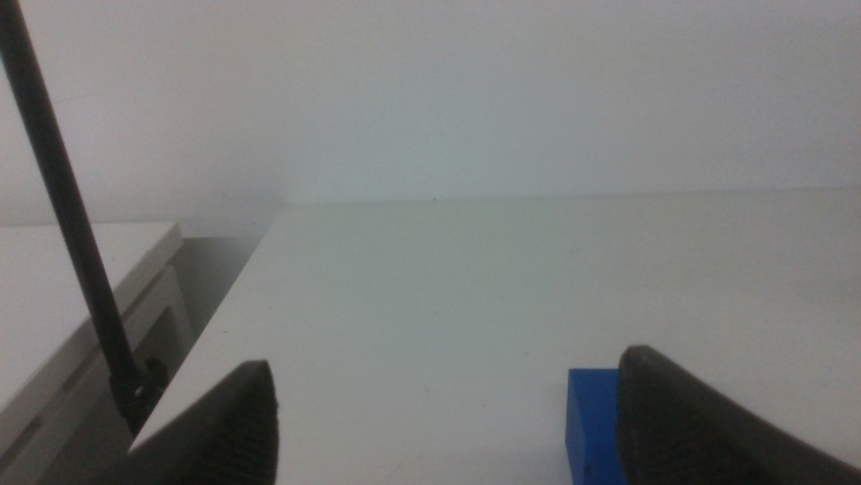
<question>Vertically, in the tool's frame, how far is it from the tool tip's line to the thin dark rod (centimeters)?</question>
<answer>4.5 cm up</answer>
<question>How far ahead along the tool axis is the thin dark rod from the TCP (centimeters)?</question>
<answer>28.9 cm</answer>
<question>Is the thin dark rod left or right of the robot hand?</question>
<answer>left</answer>
